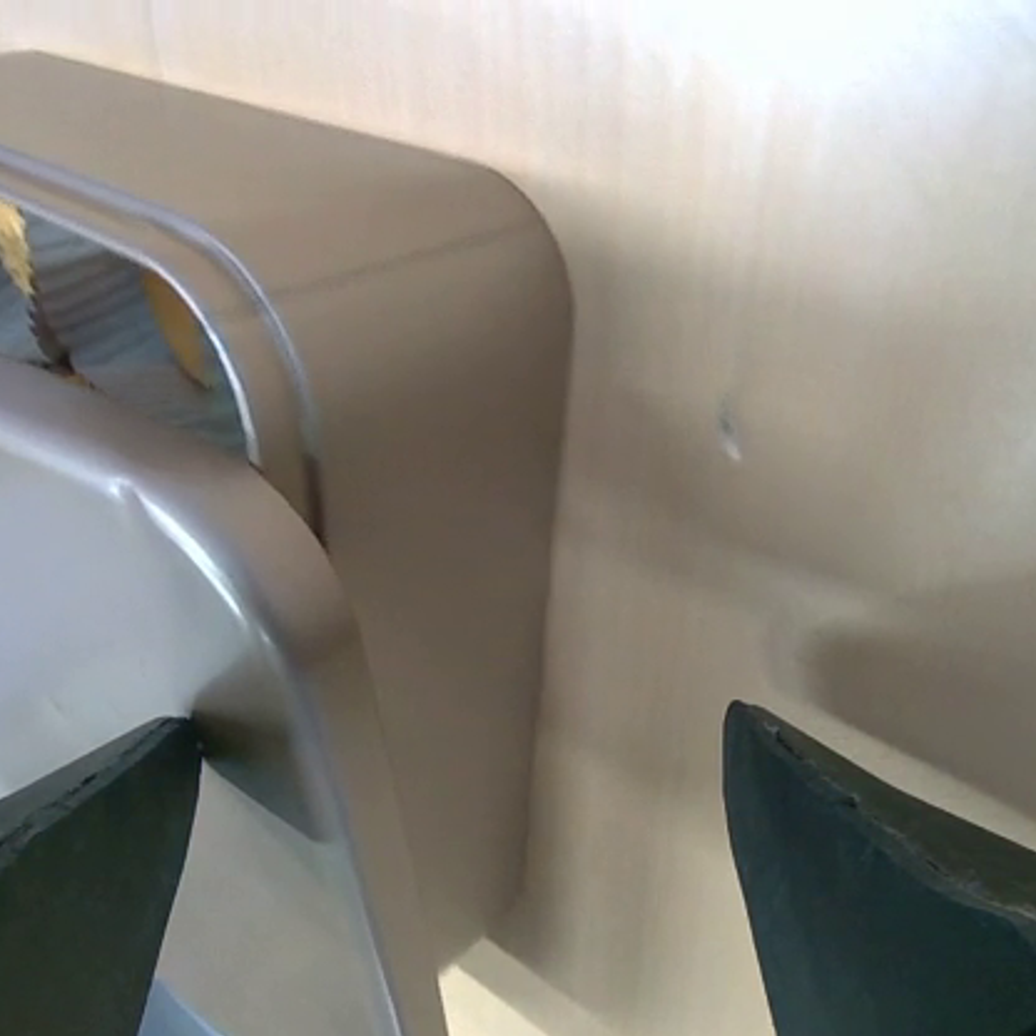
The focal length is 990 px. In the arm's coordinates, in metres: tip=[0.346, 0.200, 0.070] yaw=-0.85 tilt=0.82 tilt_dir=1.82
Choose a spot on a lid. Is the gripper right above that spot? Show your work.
Lid: at (75, 574)
Going straight down, the gripper lands at: (458, 732)
Offset right in the image ≈ -0.045 m
Offset up in the image ≈ 0.025 m
Image right, in the arm's axes = (cos(yaw), sin(yaw)) = (cos(-0.85), sin(-0.85)) = (0.660, -0.751)
Image up, in the arm's axes = (-sin(yaw), cos(yaw)) = (0.751, 0.660)
Move = offset right × image right + offset up × image up = -0.045 × (0.660, -0.751) + 0.025 × (0.751, 0.660) = (-0.011, 0.050) m
Goal = tip + move = (0.346, 0.200) + (-0.011, 0.050) = (0.335, 0.250) m
Distance to move = √((-0.011)² + 0.050²) = 0.051 m
Lined up (within 0.02 m)? 0.051 ≥ 0.02, so no
